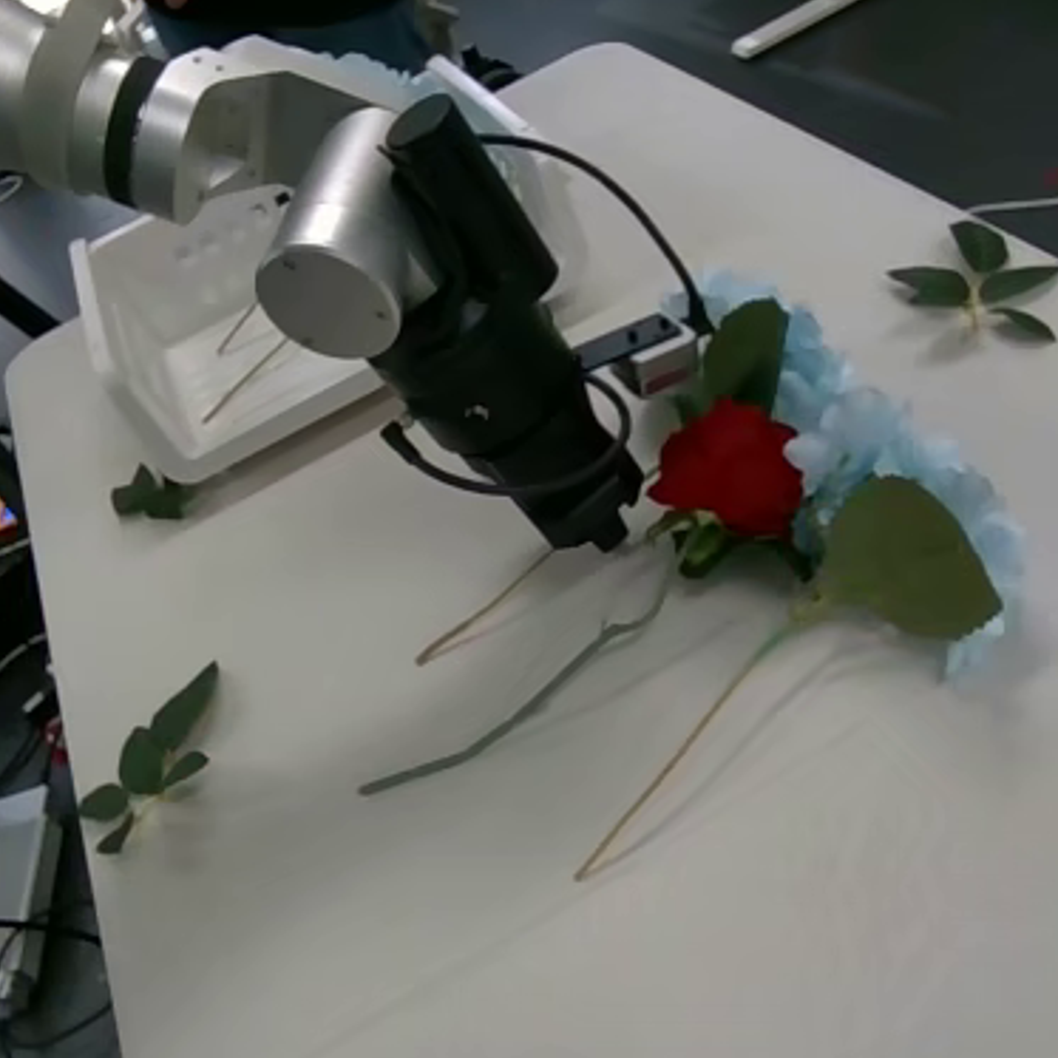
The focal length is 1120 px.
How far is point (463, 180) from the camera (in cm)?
48.1
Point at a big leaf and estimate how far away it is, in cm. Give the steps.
Position in the image: (903, 554)
Endpoints: (833, 524), (997, 594)
Span in the image = sqrt((997 - 833)^2 + (594 - 524)^2) = 178 px
True span ≈ 8.6 cm
Depth = focal length * true span / span in the image = 1120 * 8.6 / 178 = 54.1 cm
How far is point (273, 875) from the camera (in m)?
0.608
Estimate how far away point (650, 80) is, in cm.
109.7
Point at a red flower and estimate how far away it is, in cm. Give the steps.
Position in the image: (736, 466)
Endpoints: (667, 442), (801, 490)
Span in the image = sqrt((801 - 667)^2 + (490 - 442)^2) = 142 px
True span ≈ 7.9 cm
Depth = focal length * true span / span in the image = 1120 * 7.9 / 142 = 62.3 cm
